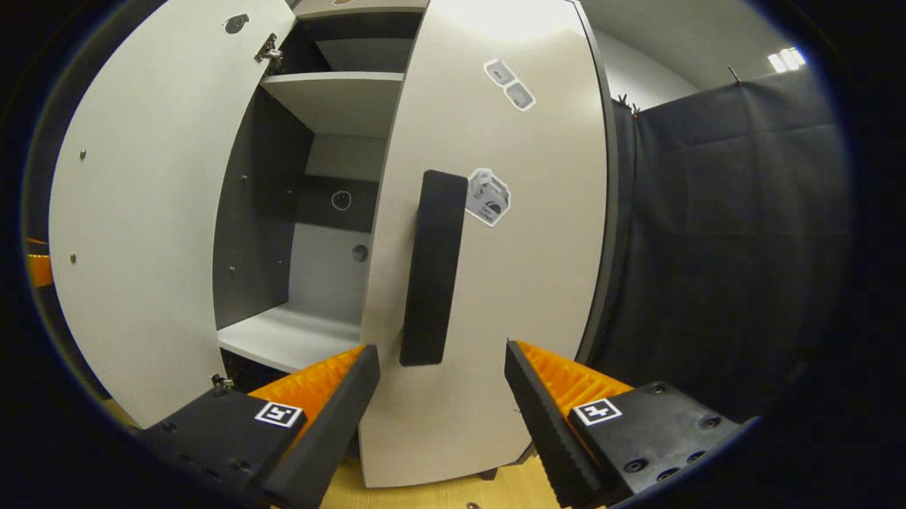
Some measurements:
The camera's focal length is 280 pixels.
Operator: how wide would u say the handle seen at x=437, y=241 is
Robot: 28 mm
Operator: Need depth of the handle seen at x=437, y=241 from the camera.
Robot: 166 mm
